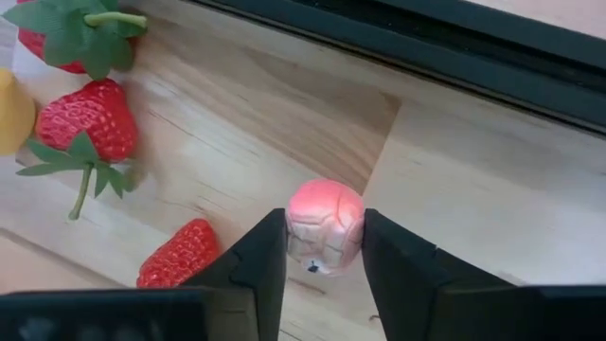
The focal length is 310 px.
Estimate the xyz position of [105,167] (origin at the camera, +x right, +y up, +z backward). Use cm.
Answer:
(-8.5, 0.2, -13.1)

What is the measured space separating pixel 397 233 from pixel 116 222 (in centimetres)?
13.4

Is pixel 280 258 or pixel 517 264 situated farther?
pixel 517 264

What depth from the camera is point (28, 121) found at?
0.453ft

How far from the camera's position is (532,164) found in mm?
103

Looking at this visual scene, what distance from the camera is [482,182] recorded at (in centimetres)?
10.7

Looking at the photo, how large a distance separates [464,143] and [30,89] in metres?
0.20

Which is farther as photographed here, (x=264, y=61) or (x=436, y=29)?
(x=264, y=61)

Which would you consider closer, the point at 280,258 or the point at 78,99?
the point at 280,258

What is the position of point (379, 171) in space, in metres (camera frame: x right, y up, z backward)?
(0.029, 0.000, -0.115)

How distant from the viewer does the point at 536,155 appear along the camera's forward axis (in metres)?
0.10

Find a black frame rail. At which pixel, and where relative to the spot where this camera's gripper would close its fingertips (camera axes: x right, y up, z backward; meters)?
(426,47), offset (0.027, 0.056, 0.016)

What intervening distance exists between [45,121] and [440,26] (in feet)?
0.46

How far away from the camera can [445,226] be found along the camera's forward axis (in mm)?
112

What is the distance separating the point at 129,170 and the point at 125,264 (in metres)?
0.05

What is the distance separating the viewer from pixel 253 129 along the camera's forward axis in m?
0.12

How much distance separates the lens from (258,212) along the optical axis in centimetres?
13.0

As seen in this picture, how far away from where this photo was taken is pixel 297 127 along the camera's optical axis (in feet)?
0.39

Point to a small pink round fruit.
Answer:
(324, 224)
